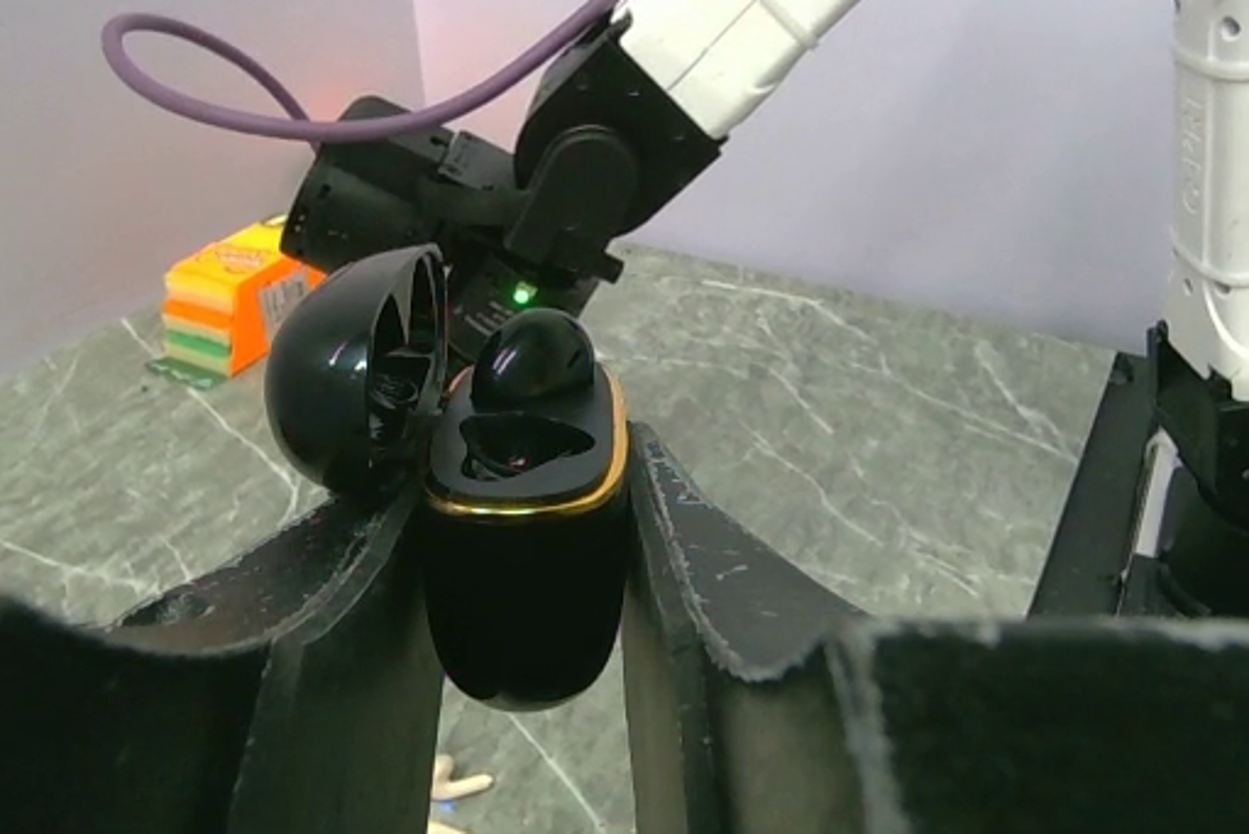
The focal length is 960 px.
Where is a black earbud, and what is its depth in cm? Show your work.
Location: (538, 358)
Edge pixels: (472, 374), (590, 340)
Apparent size = √((590 - 472)² + (374 - 340)²) = 123 px
Real size ≈ 1.7 cm
Depth = focal length · real size / apparent size = 960 · 1.7 / 123 = 13.3 cm
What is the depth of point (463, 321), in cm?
37.7
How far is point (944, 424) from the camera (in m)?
0.609
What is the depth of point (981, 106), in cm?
70.2
